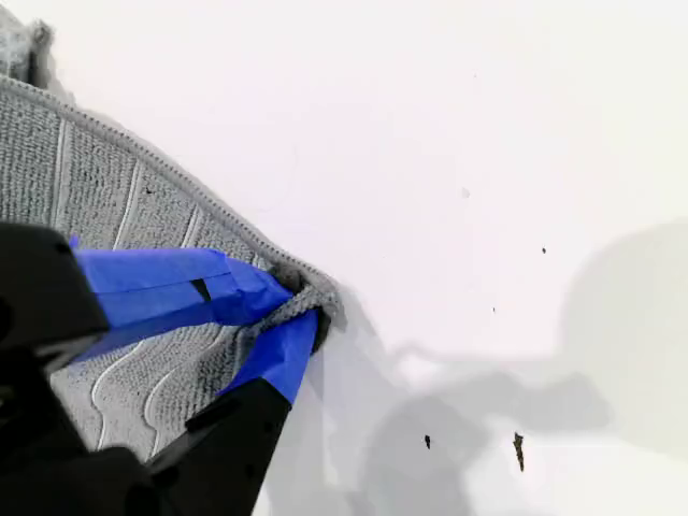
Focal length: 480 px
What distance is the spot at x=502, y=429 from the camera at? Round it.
12 centimetres
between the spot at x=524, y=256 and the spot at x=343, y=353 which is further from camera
the spot at x=343, y=353
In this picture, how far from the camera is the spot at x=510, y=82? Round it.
12 centimetres
